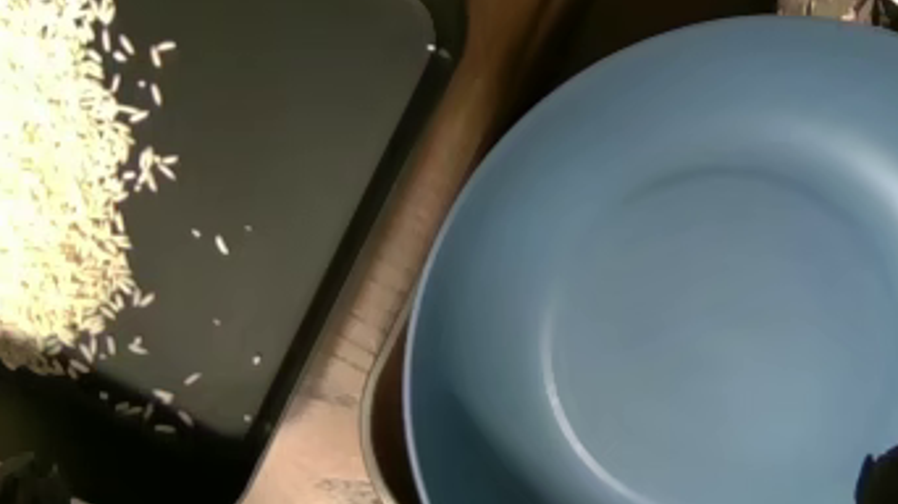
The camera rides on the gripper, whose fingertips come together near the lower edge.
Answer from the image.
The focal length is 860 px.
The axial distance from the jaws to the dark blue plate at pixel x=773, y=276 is 167 mm.
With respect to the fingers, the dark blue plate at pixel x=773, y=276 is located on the right.
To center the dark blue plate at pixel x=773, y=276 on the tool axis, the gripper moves 101 mm right and 73 mm down.
